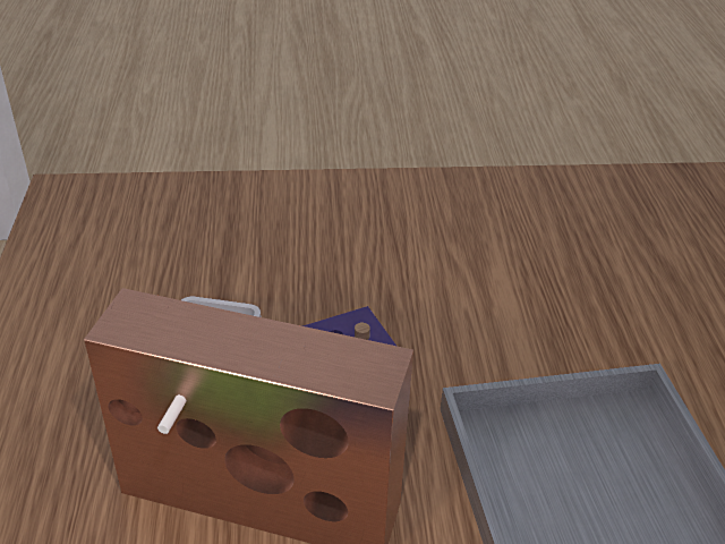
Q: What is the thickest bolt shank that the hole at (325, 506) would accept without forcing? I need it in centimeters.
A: ~3.3 cm
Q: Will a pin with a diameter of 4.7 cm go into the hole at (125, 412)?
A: No
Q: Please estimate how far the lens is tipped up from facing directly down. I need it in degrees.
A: ~50 degrees
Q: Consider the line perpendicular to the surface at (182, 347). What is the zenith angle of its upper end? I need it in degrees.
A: ~0 degrees
